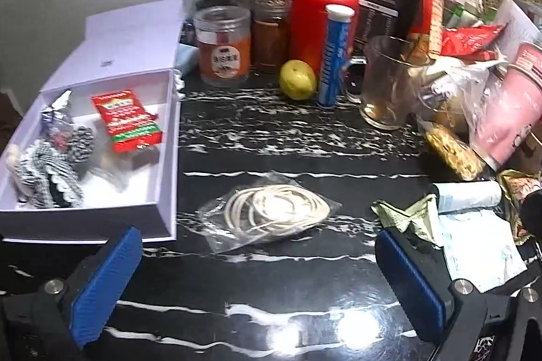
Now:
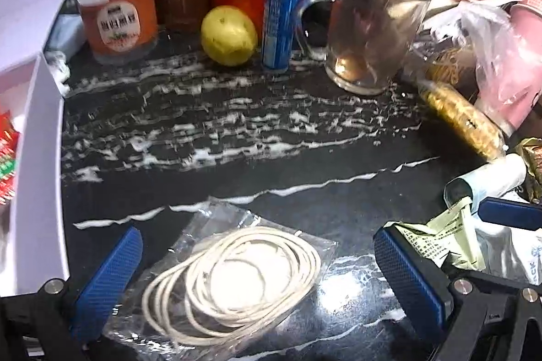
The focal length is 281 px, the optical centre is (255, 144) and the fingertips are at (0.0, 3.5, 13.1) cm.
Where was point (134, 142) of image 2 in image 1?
[229, 135]
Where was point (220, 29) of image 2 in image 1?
[292, 75]
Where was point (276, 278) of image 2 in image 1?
[301, 212]
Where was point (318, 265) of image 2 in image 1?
[327, 212]
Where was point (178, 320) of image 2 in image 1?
[243, 221]
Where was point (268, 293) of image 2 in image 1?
[296, 217]
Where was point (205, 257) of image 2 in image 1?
[266, 190]
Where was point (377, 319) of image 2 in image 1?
[359, 256]
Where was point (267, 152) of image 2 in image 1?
[310, 153]
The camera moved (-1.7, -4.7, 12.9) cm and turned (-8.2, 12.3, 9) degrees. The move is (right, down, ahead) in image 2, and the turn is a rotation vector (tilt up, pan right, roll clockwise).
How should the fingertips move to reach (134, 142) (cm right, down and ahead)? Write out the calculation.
Same point in image 1: (229, 135)
Lens distortion: small
Corrected for the turn = (229, 135) rotated by (8.2, -12.3, -9) degrees = (161, 102)
Shift in y = 102 - 142 = -40 px
Pixels from centre = 102 - 144 = -42 px
Depth = (focal length · move down - pixels from centre · move ahead) / shift = (281 · (-4.7) - (-42) · 12.9) / (-40) = (-1320.7 - (-541.8)) / (-40) = -778.9 / (-40) = 19.5 cm
Right of the camera ≈ -9.0 cm
Down from the camera ≈ -0.1 cm
Offset = (right, down, depth) - fingertips = (-9.0, -0.1, 19.5) - (0.0, 3.5, 13.1) = (-9.0, -3.6, 6.4) cm
Between the fingers? no
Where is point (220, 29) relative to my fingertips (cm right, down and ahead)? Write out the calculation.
Same point in image 1: (292, 75)
Lens distortion: small
Corrected for the turn = (292, 75) rotated by (8.2, -12.3, -9) degrees = (217, 30)
Shift in x = 217 - 220 = -3 px, too small to triangulate
Estimated depth ≈ 23.0 cm
Right of the camera ≈ -3.0 cm
Down from the camera ≈ -10.1 cm
Offset = (right, down, depth) - fingertips = (-3.0, -10.1, 23.0) - (0.0, 3.5, 13.1) = (-3.0, -13.6, 9.9) cm
Between the fingers? no
